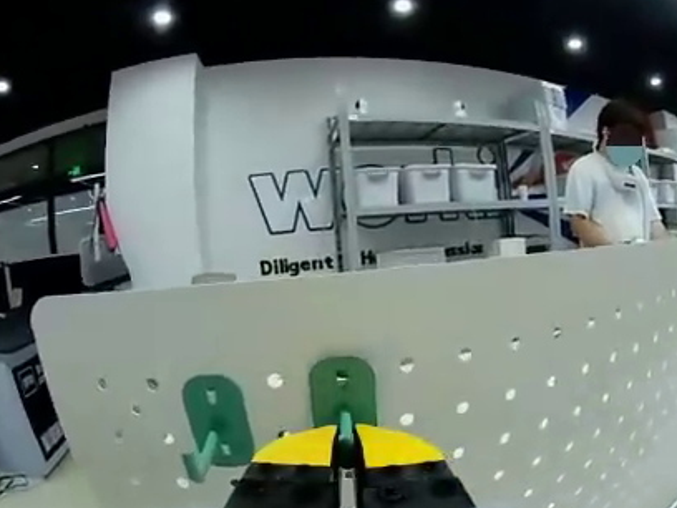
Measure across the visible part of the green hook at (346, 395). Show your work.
Actual size ~ 2.4 cm
Opposite edges: (312, 398), (375, 394)
Size in pixels = sqrt((375 - 312)**2 + (398 - 394)**2) = 63 px
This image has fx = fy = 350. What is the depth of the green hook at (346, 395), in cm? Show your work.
Distance from the camera = focal length * actual size / size in pixels = 350 * 2.4 / 63 = 13.3 cm
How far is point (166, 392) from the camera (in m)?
0.121
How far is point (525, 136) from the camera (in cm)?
239.2
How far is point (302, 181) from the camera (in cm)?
251.4
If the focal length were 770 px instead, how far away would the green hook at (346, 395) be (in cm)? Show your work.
Distance from the camera = focal length * actual size / size in pixels = 770 * 2.4 / 63 = 29.3 cm
